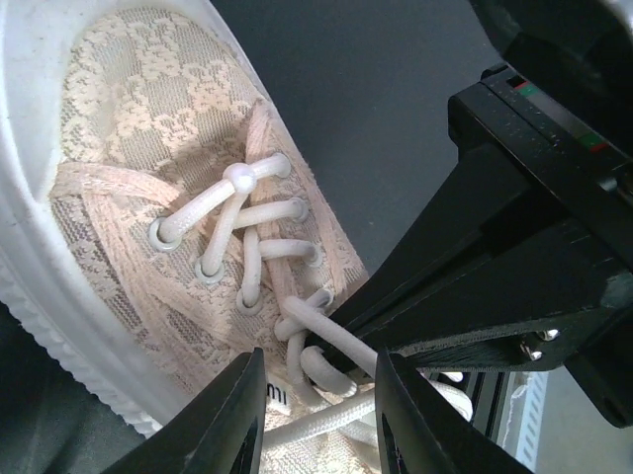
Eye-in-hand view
1. Would the hand remain short of the shoe at (188, 140) following a 30 millimetres forward move along its axis?
A: Yes
B: No
A: Yes
2. lateral offset of the white sole at (46, 293) from the gripper fingers?
A: 65 millimetres to the right
B: 65 millimetres to the left
B: 65 millimetres to the left
3. How far do the fingertips need to slide left or right to match up with the shoe at (188, 140)?
A: 43 millimetres to the left
B: 43 millimetres to the right
A: 43 millimetres to the left
